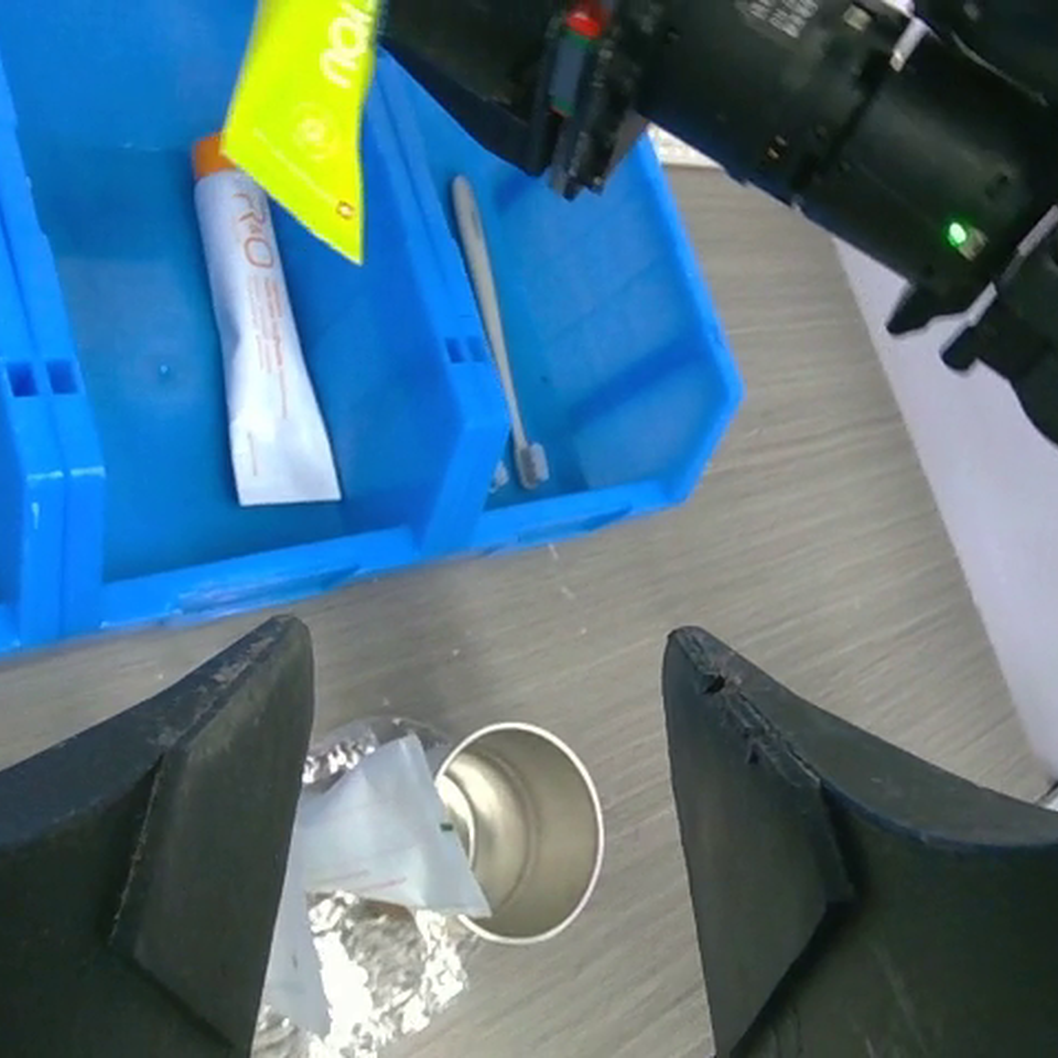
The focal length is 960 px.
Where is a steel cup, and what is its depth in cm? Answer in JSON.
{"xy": [525, 827], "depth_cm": 39.7}
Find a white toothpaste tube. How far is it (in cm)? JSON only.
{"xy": [258, 355], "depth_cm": 41.1}
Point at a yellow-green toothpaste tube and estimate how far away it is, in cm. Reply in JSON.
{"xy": [318, 122], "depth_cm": 22.9}
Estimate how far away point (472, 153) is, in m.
0.529
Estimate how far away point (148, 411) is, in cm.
40.1
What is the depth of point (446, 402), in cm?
35.9
